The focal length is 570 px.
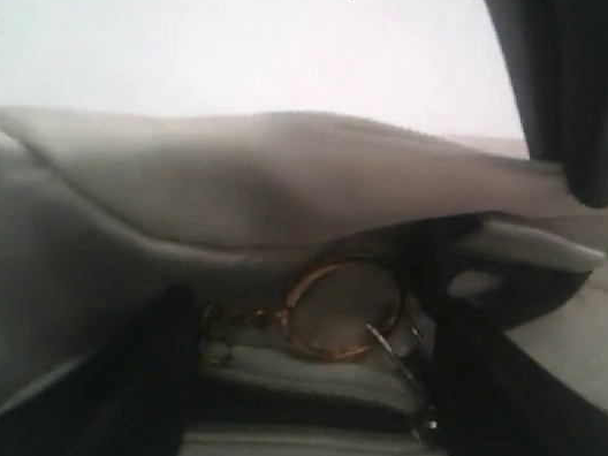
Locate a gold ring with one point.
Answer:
(341, 309)

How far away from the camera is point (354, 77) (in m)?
0.285

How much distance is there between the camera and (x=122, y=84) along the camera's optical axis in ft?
0.798

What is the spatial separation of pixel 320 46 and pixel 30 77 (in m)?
0.139

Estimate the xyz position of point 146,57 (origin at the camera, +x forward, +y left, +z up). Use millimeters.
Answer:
(255, 70, 77)

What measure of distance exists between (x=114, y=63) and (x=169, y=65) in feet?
0.082

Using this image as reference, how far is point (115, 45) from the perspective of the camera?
249mm

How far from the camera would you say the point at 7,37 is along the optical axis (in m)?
0.225

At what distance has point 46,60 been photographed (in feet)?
0.755

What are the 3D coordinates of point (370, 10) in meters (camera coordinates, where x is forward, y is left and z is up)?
(0.301, -0.036, 0.117)

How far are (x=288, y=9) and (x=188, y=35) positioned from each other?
60mm

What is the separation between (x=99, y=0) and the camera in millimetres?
251

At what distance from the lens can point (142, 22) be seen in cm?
26.0

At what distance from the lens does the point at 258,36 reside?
0.949 ft
